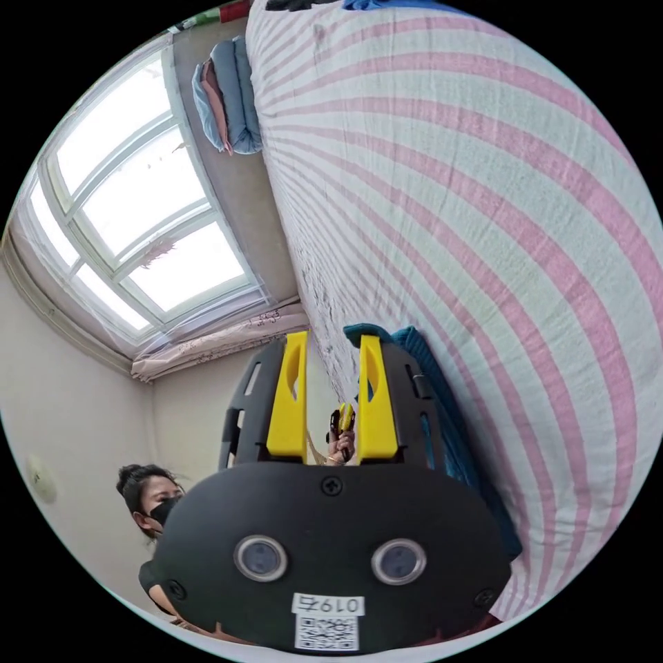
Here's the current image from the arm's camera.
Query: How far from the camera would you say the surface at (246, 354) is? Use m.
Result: 2.60
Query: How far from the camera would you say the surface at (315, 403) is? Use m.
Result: 2.17
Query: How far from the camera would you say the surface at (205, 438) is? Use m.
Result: 2.07
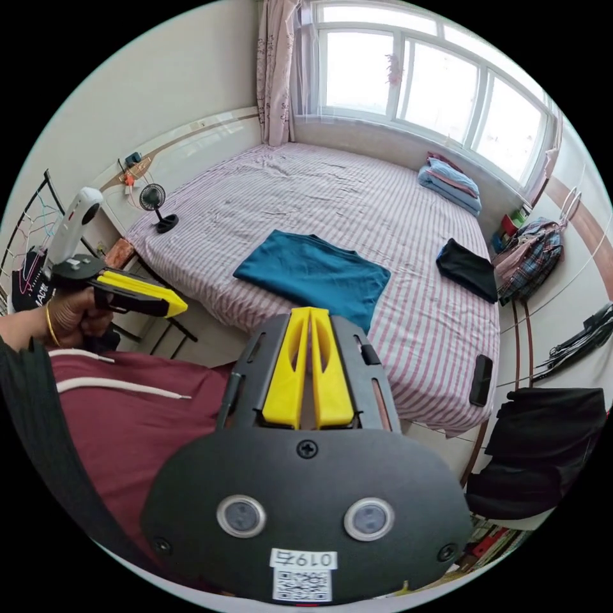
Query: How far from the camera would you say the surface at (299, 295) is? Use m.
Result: 0.67
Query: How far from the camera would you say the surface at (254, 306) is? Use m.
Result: 0.72
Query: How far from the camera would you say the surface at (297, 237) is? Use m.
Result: 0.88
